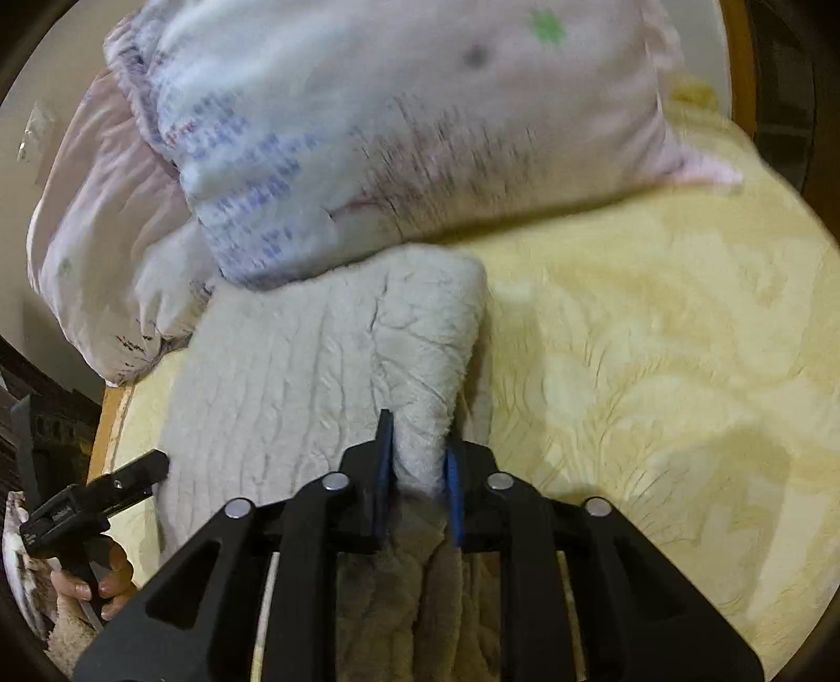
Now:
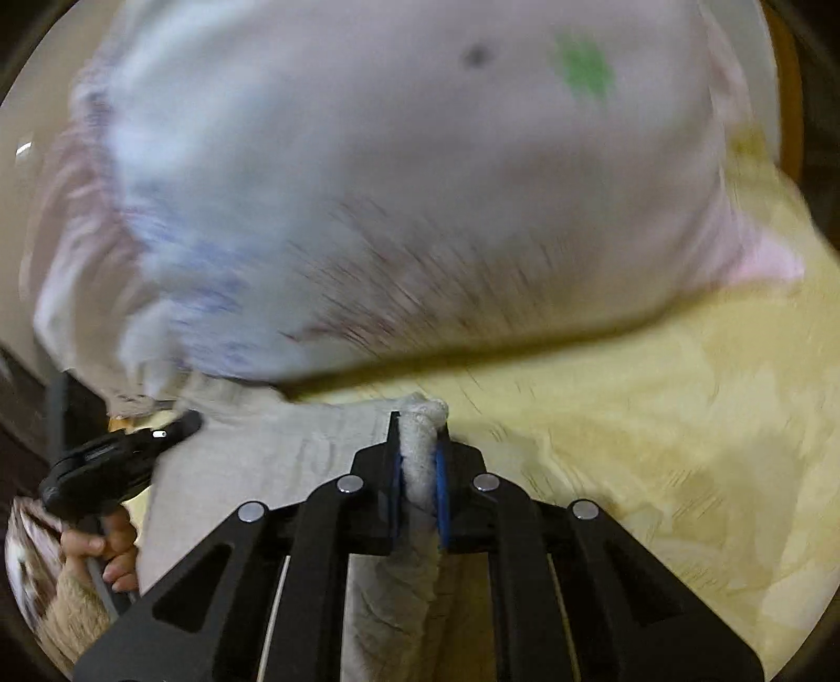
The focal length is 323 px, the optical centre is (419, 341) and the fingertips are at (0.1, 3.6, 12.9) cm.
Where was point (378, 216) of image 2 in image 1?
[421, 107]
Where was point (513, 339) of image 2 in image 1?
[509, 211]
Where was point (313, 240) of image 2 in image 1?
[370, 124]
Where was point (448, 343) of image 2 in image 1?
[460, 211]
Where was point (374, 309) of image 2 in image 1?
[410, 179]
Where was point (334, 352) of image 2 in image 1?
[366, 227]
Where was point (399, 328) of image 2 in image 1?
[426, 195]
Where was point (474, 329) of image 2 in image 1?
[482, 195]
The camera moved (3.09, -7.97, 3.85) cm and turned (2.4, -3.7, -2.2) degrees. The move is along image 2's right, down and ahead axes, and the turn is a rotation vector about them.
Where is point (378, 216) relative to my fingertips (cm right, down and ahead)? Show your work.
Same point in image 1: (421, 107)
Lens distortion: too large to triangulate
Estimated depth ≈ 11.5 cm
Right of the camera ≈ -1.5 cm
Down from the camera ≈ -4.7 cm
Offset = (right, down, depth) − fingertips = (-1.5, -4.7, 11.5) − (0.1, 3.6, 12.9) = (-1.6, -8.3, -1.4) cm
Between the fingers? no
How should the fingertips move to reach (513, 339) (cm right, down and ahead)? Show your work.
Same point in image 1: (509, 211)
Lens distortion: too large to triangulate
Estimated depth ≈ 16.7 cm
Right of the camera = (x − centre x) × depth / focal length = (513 − 419) × 16.7 / 323 = 4.9 cm
Down from the camera = (y − centre y) × depth / focal length = (339 − 341) × 16.7 / 323 = -0.1 cm
Offset = (right, down, depth) − fingertips = (4.9, -0.1, 16.7) − (0.1, 3.6, 12.9) = (4.8, -3.7, 3.8) cm
Between the fingers? no
